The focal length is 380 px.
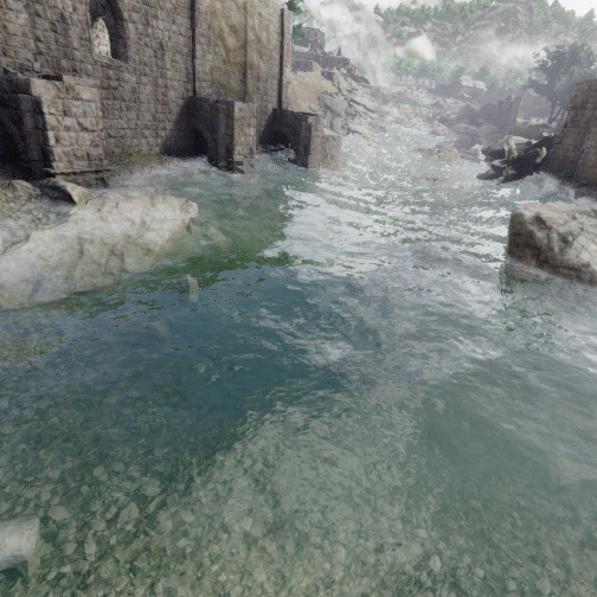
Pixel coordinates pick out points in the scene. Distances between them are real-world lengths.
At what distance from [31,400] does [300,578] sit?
5486mm

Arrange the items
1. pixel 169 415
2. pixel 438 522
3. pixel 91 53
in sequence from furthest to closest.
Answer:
1. pixel 91 53
2. pixel 169 415
3. pixel 438 522

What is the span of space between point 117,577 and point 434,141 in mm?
69098

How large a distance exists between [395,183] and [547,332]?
63.1 ft

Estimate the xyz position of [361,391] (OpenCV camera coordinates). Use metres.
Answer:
(1.45, 2.08, 8.44)

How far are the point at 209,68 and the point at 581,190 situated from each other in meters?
23.8

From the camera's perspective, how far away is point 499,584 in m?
5.05

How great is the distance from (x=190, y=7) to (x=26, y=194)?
1418 centimetres

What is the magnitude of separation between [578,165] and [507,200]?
651cm

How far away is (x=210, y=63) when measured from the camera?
878 inches

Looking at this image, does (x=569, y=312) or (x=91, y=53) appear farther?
(x=91, y=53)

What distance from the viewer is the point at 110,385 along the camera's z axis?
7.69 metres

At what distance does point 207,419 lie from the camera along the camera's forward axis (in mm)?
7320

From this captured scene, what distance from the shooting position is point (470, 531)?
572 centimetres

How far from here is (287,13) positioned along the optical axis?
90.1 feet

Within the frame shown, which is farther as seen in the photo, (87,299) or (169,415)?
(87,299)

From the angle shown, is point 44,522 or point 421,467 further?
point 421,467

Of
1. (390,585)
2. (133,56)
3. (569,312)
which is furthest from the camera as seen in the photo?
(133,56)

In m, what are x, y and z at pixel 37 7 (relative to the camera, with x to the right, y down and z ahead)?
(-9.53, -10.72, 14.61)

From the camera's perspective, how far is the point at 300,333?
1017 centimetres

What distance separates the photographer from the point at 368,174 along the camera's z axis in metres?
29.1

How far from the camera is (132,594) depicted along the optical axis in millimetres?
4806

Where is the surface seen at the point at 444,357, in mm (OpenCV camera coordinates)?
(3932, 1562, 9846)
